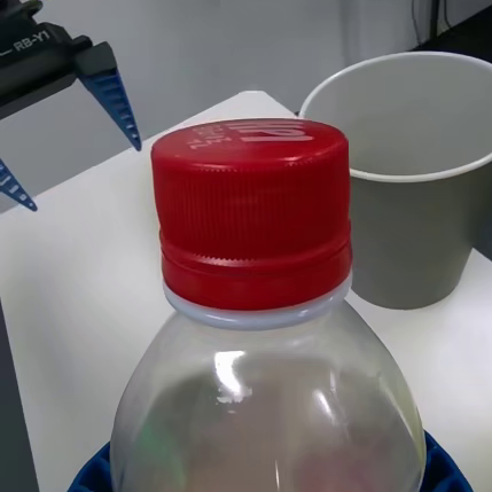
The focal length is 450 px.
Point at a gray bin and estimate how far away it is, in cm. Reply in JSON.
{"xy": [419, 184], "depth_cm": 36.9}
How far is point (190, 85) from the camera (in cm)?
180.3
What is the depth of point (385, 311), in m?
0.563
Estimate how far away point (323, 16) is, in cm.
192.9
